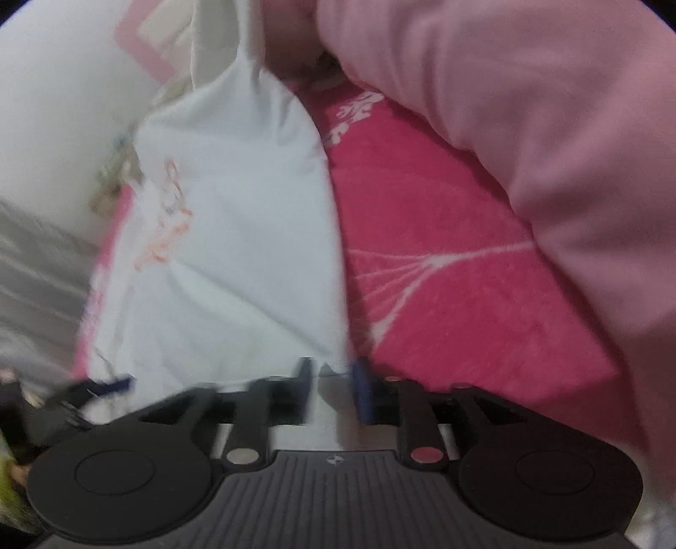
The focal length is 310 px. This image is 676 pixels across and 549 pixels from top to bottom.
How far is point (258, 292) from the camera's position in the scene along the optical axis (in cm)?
24.7

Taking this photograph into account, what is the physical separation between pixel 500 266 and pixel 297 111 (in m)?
0.240

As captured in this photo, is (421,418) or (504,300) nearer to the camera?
(421,418)

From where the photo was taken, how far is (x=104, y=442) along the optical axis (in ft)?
0.167

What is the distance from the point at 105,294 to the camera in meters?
0.536

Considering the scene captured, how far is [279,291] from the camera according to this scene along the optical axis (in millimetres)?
235

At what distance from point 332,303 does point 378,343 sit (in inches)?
1.61

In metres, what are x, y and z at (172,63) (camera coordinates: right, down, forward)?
(-0.744, -1.014, 1.007)

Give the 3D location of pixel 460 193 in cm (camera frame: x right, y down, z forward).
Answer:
(7.5, -5.8, 17.6)

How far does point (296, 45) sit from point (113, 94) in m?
1.638

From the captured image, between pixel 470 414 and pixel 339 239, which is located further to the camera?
pixel 339 239

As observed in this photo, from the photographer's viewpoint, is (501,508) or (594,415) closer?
(501,508)

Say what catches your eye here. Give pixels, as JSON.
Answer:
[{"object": "pale pink quilt", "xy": [528, 127]}]

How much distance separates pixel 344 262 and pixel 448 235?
7.1 cm

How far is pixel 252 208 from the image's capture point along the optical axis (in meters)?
0.290

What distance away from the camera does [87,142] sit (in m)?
1.249

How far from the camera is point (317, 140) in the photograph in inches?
10.57

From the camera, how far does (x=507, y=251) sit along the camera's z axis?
0.152 meters
